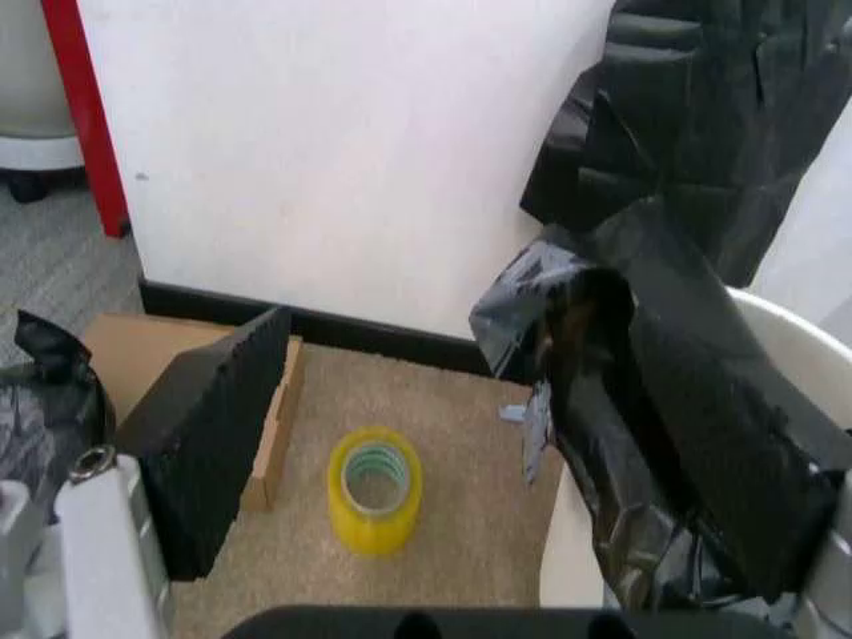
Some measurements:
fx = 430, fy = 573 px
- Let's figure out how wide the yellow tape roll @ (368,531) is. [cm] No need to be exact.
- About 12 centimetres, judging by the image.
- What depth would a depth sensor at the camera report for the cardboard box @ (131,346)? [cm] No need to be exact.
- Depth: 59 centimetres.
